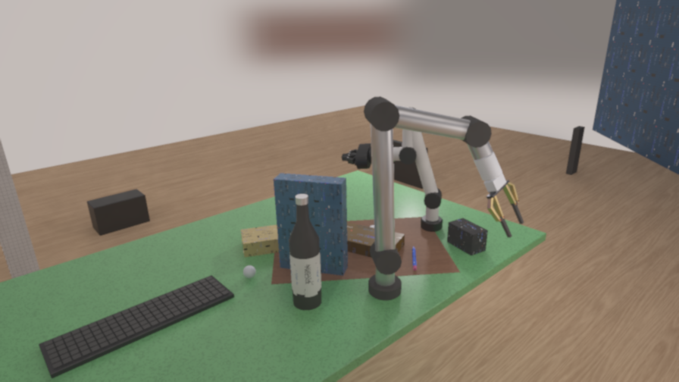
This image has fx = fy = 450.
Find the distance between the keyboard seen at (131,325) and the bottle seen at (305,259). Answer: 0.45 meters.
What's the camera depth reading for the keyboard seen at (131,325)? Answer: 1.10 meters.
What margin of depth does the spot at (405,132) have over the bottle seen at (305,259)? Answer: 0.37 meters.
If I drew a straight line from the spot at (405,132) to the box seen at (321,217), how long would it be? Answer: 0.43 meters.
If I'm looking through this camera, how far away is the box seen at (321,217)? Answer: 1.26 meters.
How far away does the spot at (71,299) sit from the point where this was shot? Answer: 1.24 meters.
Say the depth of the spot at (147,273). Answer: 1.35 meters.
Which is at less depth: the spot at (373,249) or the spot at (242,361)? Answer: The spot at (242,361).
